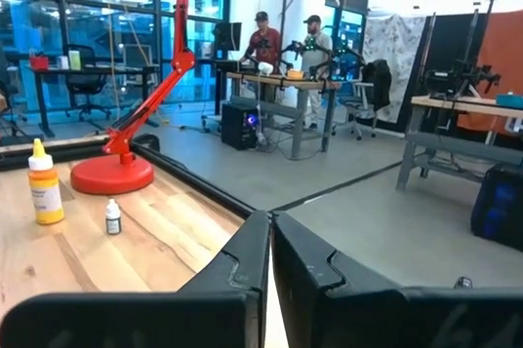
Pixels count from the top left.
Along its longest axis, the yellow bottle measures 5 in.
